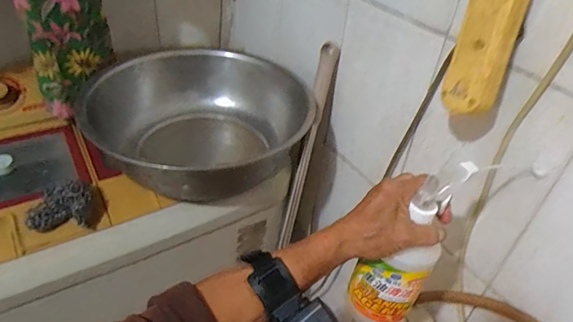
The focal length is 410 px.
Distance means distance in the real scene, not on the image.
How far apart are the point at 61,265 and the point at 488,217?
0.602 metres

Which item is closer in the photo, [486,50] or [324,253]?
[324,253]

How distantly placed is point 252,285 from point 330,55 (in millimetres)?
479

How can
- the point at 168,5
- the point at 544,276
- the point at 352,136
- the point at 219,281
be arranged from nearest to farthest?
the point at 219,281 → the point at 544,276 → the point at 352,136 → the point at 168,5

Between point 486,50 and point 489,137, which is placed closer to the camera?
point 486,50

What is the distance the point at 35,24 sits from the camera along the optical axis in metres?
0.646

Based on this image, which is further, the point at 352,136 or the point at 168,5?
the point at 168,5

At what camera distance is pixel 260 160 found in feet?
1.941

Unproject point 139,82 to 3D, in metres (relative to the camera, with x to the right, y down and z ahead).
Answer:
(-0.278, -0.149, 0.769)

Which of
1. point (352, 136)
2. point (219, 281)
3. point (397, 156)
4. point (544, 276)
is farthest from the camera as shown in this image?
point (352, 136)

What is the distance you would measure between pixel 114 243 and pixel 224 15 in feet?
2.050

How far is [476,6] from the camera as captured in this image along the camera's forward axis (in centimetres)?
43.5

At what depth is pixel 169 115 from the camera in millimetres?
811

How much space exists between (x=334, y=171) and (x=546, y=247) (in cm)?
40.8

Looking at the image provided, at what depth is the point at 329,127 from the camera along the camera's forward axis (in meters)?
0.808

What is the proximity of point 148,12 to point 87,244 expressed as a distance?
542mm

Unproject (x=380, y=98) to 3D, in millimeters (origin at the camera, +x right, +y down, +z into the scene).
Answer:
(157, -105, 679)

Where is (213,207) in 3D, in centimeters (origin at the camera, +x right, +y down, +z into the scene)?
(-12.3, 7.8, 67.9)

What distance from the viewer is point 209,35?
1007mm

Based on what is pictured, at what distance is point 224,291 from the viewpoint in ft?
1.206

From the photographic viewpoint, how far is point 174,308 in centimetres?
36.0

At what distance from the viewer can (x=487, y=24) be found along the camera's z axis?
42.3cm

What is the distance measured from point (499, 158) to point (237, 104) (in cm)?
50.2
